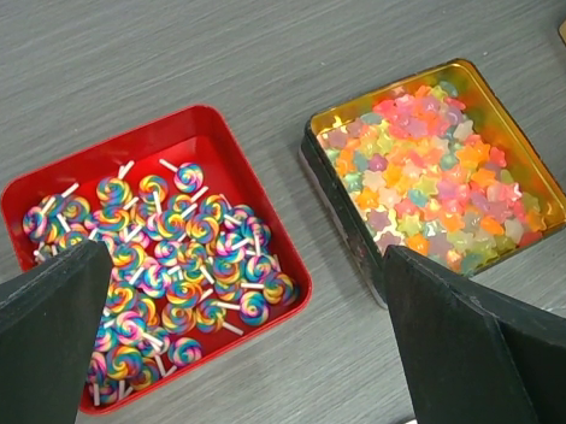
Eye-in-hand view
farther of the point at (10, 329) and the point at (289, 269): The point at (289, 269)
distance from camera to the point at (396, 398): 382 millimetres
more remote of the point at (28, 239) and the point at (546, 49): The point at (546, 49)
